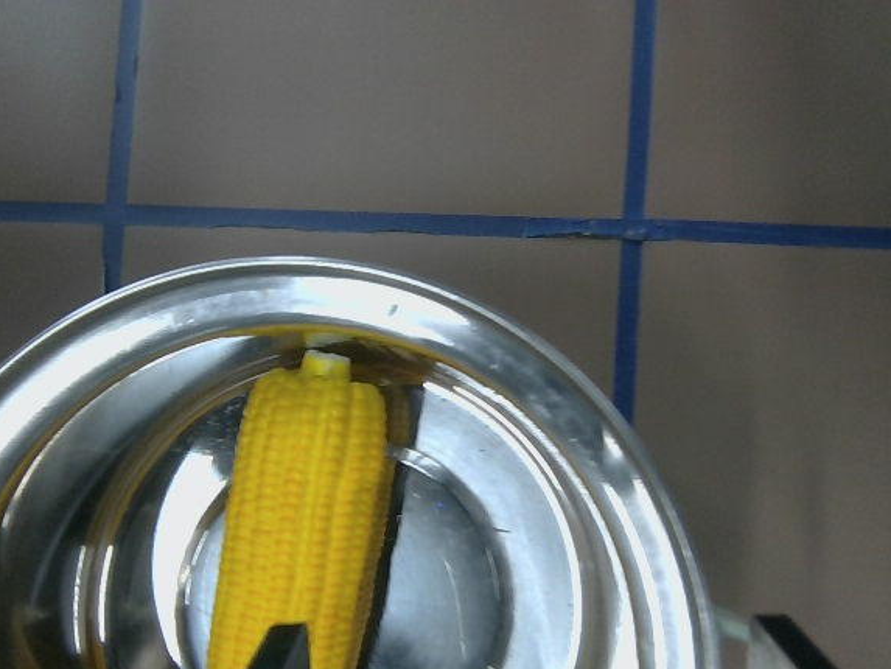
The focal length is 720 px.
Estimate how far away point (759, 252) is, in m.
0.330
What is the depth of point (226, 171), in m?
0.338
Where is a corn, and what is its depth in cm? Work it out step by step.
Pixel: (307, 509)
Edge pixels: (225, 535), (377, 559)
Size in the image = √((377 - 225)² + (559 - 535)²) = 154 px
True size ≈ 5.8 cm
Depth = focal length × true size / size in the image = 720 × 5.8 / 154 = 27.1 cm
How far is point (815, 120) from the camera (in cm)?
33.2
